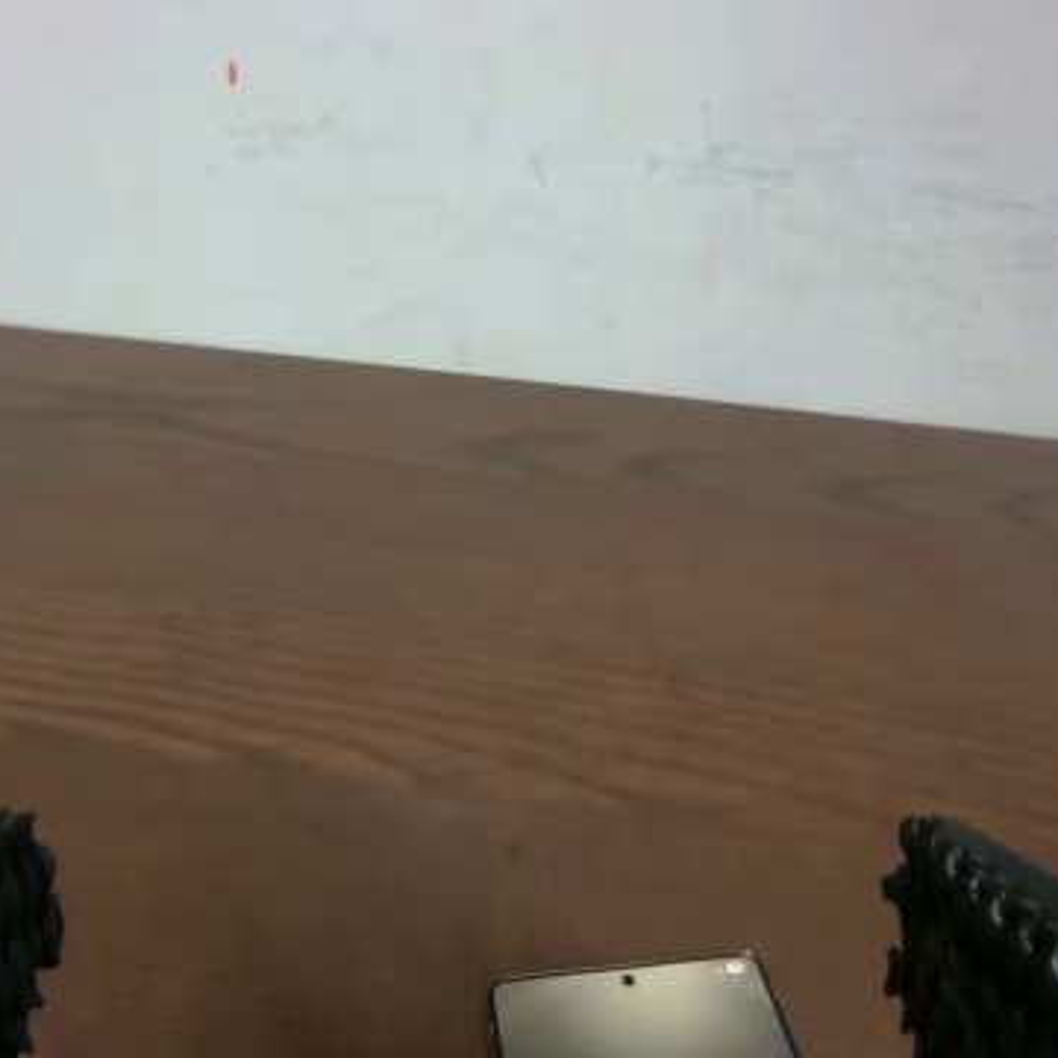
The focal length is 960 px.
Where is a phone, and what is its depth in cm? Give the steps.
Position in the image: (695, 1009)
Edge pixels: (492, 1005), (777, 1005)
Size in pixels = 777 − 492 = 285 px
Physical size ≈ 7.6 cm
Distance = focal length × physical size ÷ size in pixels = 960 × 7.6 ÷ 285 = 25.6 cm
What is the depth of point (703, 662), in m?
0.388
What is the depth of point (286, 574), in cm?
41.5
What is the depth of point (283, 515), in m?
0.455
